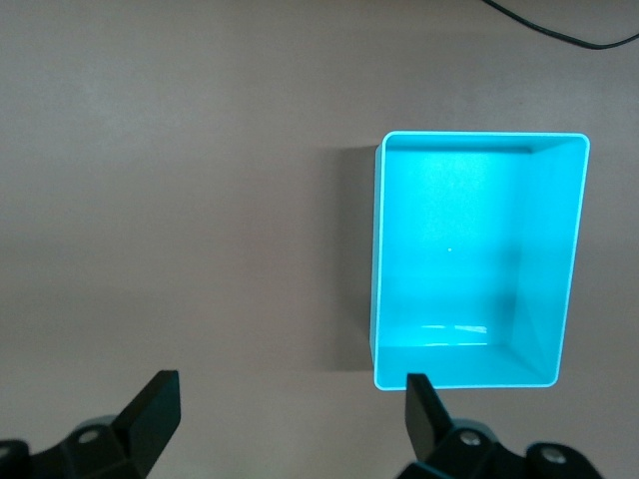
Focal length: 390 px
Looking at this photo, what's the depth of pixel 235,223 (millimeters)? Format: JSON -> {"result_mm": 542}
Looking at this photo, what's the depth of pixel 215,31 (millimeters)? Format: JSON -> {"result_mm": 493}
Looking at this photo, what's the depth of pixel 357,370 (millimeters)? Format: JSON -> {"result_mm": 591}
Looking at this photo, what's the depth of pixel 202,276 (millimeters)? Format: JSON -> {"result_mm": 555}
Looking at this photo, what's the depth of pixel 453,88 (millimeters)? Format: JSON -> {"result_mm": 515}
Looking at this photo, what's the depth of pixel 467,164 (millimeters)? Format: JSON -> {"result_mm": 535}
